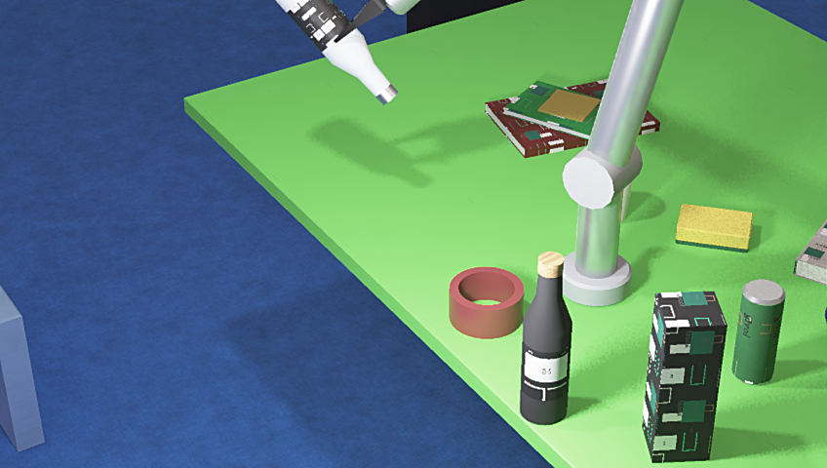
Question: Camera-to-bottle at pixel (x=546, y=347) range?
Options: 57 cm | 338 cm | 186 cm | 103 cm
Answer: 186 cm

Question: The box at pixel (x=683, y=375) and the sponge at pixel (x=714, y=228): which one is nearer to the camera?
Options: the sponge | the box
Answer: the box

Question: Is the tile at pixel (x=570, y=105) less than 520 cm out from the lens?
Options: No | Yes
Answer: Yes

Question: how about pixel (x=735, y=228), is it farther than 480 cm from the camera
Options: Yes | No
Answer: No

